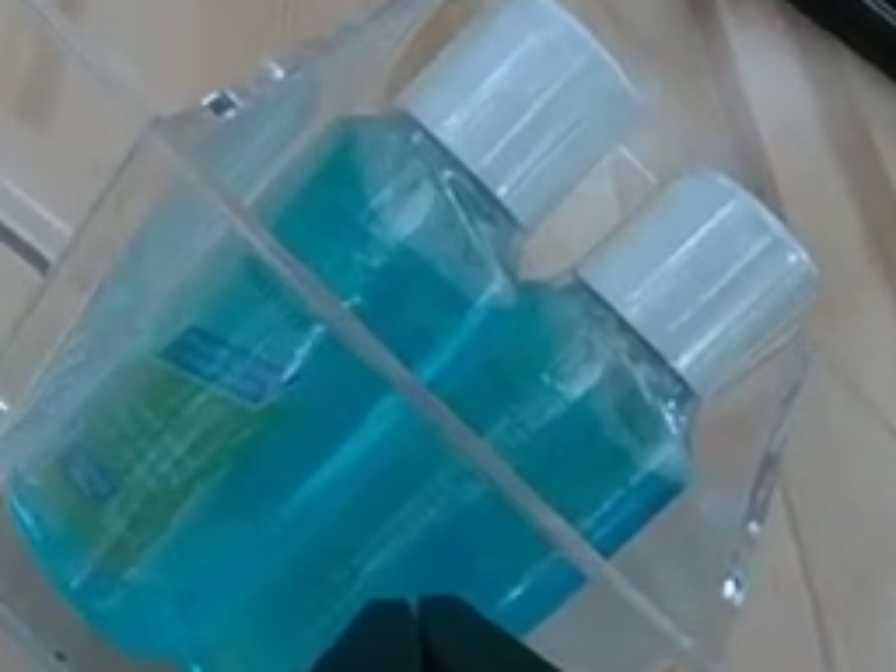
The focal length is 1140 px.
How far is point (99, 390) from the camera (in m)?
0.139
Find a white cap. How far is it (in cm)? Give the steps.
Pixel: (526, 103)
Endpoints: (462, 35), (593, 166)
Size in the image = sqrt((593 - 462)**2 + (166 - 35)**2) = 185 px
Physical size ~ 2.2 cm
Depth = focal length * physical size / size in the image = 1140 * 2.2 / 185 = 13.6 cm
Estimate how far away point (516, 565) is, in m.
0.129
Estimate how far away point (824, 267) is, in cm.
38.3
